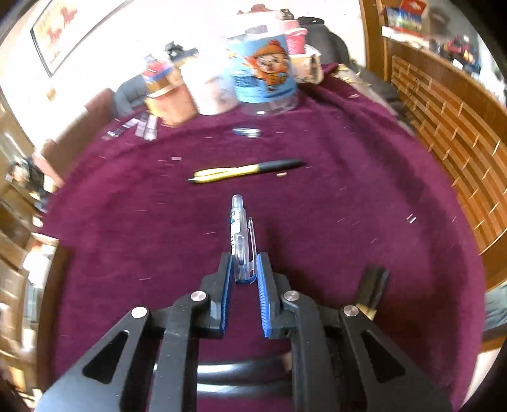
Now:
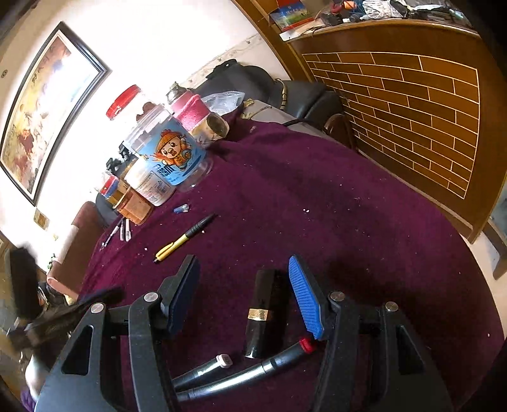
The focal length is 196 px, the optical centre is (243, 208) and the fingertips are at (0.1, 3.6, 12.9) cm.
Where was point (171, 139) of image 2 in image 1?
[276, 53]
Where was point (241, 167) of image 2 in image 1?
[342, 127]
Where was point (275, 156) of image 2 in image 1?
[389, 141]
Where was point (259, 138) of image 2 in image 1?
[367, 111]
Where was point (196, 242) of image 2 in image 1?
[266, 181]
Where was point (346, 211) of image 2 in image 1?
[449, 246]
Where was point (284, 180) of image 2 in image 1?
[393, 172]
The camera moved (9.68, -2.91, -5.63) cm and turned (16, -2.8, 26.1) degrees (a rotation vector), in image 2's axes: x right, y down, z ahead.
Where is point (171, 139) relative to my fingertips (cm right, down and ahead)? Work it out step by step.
Same point in image 1: (276, 53)
Lens distortion: large, but it has little effect on this depth
Corrected for the turn = (276, 53) rotated by (-16, 2.8, -26.1) degrees = (230, 125)
Parallax in x = 230 − 171 = 59 px
Pixels from centre = 230 − 243 = -13 px
Depth = (focal length × move right − pixels from centre × move ahead) ÷ parallax = (196 × 9.68 − (-13) × (-5.63)) ÷ 59 = (1897.28 − 73.19) ÷ 59 = 1824.09 ÷ 59 = 30.9 cm
Right of the camera ≈ -12.6 cm
Down from the camera ≈ -12.0 cm
Offset = (right, down, depth) − fingertips = (-12.6, -12.0, 30.9) − (0.1, 3.6, 12.9) = (-12.7, -15.6, 18.0) cm
Between the fingers? no
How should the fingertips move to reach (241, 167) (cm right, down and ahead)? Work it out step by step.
Same point in image 1: (342, 127)
Lens distortion: too large to triangulate
Depth ≈ 28.9 cm
Right of the camera = (x − centre x) × depth ÷ focal length = (241 − 243) × 28.9 ÷ 196 = -0.3 cm
Down from the camera = (y − centre y) × depth ÷ focal length = (167 − 208) × 28.9 ÷ 196 = -6.0 cm
Offset = (right, down, depth) − fingertips = (-0.3, -6.0, 28.9) − (0.1, 3.6, 12.9) = (-0.4, -9.6, 16.0) cm
Between the fingers? no
